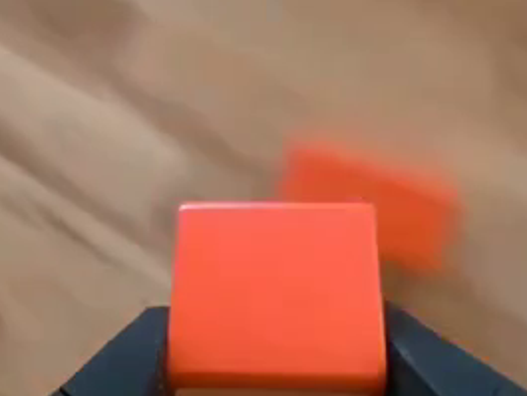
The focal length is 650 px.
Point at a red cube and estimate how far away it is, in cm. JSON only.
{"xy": [277, 293], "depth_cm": 9.0}
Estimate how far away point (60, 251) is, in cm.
27.7
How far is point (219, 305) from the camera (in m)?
0.090
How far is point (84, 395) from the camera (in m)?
0.073
